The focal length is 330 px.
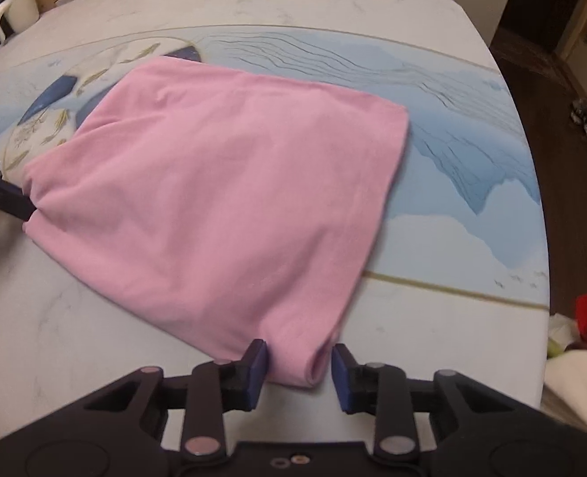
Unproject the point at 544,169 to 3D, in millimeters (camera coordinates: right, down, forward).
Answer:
(1186, -373, 1245)

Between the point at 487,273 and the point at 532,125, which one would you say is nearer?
the point at 487,273

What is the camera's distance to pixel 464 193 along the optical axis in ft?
0.737

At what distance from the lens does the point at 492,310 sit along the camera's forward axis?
7.21 inches

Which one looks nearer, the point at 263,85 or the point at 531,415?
the point at 531,415

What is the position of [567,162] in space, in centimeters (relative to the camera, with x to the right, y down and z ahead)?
(141.4, -45.6, 128.2)

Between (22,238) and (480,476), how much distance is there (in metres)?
0.316

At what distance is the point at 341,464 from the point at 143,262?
162 millimetres

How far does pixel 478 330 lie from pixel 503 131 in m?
0.201

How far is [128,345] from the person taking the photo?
0.175 meters

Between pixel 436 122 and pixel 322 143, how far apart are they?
11.3 cm

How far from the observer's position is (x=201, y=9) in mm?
388

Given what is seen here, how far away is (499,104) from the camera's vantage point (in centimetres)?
28.5

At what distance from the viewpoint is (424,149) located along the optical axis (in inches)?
9.53

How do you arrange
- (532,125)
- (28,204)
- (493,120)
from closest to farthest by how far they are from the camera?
(28,204)
(493,120)
(532,125)

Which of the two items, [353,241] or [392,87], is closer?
[353,241]

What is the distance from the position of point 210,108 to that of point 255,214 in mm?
117

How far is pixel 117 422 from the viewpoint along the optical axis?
0.056 m

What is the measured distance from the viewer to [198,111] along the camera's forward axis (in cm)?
24.3

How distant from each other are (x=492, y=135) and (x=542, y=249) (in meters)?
0.115

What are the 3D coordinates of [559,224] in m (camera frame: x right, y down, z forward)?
(1.135, -0.103, 1.105)

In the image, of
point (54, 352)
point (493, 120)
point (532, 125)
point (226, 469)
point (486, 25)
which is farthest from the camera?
point (532, 125)

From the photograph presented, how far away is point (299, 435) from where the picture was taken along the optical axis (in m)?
0.155
